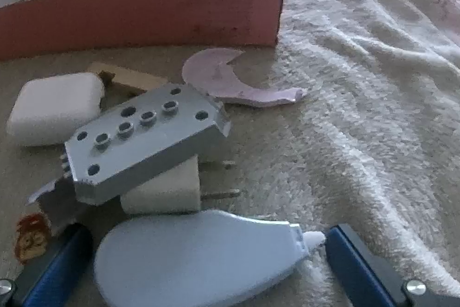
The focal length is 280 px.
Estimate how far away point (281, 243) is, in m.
0.093
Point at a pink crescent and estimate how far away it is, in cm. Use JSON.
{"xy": [228, 79], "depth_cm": 15.4}
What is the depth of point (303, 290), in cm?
9.2
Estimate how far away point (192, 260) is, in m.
0.090
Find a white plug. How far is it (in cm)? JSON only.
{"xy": [168, 189], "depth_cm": 9.6}
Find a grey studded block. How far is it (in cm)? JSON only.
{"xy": [145, 143], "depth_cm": 10.1}
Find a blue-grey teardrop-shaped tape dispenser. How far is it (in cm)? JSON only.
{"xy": [195, 268], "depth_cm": 8.9}
